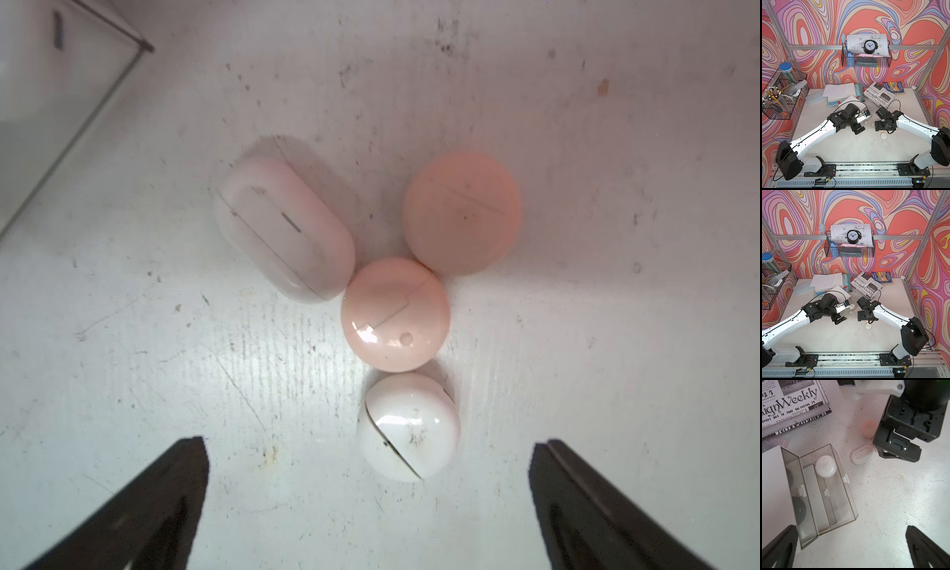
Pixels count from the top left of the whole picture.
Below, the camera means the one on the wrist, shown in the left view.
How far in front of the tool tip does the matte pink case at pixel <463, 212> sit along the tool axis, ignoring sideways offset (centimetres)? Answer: Approximately 6.9 cm.
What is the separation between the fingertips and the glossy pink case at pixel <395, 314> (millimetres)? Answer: 60 mm, roughly.
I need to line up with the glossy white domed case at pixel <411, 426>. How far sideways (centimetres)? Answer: Just about 1.5 cm to the right.
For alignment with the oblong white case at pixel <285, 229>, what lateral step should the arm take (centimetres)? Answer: Just about 3.7 cm to the left.
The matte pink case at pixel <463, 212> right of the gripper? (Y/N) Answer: Y
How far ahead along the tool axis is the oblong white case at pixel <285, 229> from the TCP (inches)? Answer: 2.6 in.
